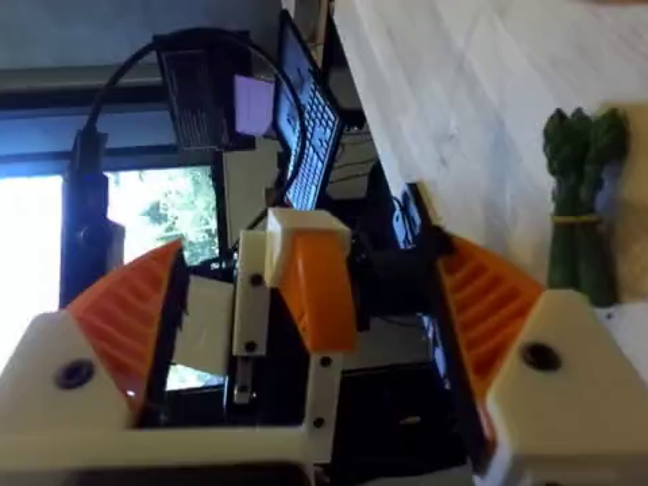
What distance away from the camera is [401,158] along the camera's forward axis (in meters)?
0.565

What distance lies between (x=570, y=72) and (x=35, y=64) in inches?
117.50

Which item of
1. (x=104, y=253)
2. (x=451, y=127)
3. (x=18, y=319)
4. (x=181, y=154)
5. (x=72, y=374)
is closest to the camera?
(x=72, y=374)

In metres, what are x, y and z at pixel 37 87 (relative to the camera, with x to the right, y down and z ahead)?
(-1.598, -0.871, 2.639)

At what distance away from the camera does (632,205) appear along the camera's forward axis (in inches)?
9.88

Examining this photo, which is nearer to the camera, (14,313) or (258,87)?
(258,87)

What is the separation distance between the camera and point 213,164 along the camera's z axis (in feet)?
9.771

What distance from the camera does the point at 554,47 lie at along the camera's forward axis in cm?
29.8

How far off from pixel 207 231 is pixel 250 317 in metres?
2.755

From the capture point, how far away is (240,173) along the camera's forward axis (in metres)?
2.684

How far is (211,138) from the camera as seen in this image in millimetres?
1980

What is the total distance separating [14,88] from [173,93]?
56.90 inches

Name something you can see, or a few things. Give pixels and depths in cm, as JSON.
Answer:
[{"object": "vegetable", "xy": [583, 203], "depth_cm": 26.0}]

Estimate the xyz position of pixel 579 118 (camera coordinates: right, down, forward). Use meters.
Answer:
(0.129, -0.064, 0.258)

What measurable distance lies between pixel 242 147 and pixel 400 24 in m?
1.567

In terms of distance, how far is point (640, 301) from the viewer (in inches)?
9.84

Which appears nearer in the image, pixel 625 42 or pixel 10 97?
pixel 625 42

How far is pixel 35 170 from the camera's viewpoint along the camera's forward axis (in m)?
2.739
